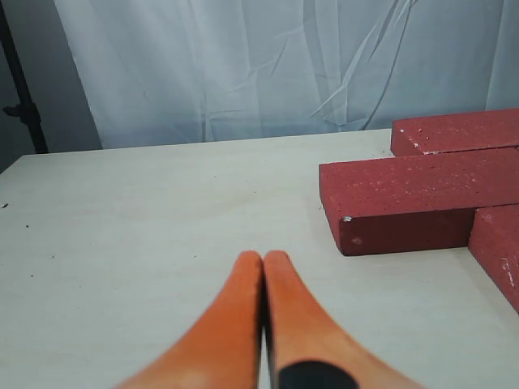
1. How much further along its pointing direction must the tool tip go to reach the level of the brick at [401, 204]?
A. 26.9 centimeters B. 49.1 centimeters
A.
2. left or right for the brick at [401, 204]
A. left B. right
B.
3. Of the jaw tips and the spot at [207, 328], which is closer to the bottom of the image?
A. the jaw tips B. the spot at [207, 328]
B.
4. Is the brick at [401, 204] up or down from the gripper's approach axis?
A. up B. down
B.
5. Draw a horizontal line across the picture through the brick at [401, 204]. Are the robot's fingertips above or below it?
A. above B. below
B.
